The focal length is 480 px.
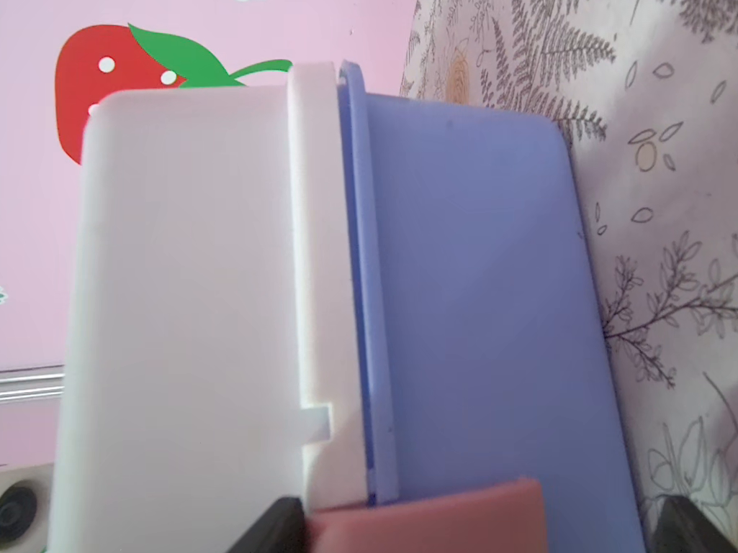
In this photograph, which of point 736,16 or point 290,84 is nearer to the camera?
point 736,16

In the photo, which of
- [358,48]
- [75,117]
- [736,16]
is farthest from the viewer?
[75,117]

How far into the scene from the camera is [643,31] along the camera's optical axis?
10.8 centimetres

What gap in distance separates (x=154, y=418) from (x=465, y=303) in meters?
0.069

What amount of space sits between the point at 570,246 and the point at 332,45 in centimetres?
33.5

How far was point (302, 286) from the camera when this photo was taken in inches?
4.57

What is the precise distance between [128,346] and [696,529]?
0.115 metres

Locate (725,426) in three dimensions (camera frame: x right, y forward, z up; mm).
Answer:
(75, 90, -30)

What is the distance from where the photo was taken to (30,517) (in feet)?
0.662

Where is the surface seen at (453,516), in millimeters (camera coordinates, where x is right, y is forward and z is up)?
(17, 94, -43)

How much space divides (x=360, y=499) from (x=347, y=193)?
64 mm

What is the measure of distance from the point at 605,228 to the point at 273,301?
0.295ft

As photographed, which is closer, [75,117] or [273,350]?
[273,350]

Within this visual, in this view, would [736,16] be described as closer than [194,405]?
Yes

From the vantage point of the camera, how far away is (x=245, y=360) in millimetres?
114

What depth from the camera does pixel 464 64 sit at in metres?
0.241

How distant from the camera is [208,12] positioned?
387 mm

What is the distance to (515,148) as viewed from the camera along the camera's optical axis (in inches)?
5.41

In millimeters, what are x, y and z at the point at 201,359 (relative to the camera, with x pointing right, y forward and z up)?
(-33, 115, -16)

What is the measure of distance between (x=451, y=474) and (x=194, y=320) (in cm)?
6.4

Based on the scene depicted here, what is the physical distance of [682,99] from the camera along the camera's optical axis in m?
0.096

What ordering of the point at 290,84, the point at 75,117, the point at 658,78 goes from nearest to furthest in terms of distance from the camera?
the point at 658,78 < the point at 290,84 < the point at 75,117

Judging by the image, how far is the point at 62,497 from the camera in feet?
0.362
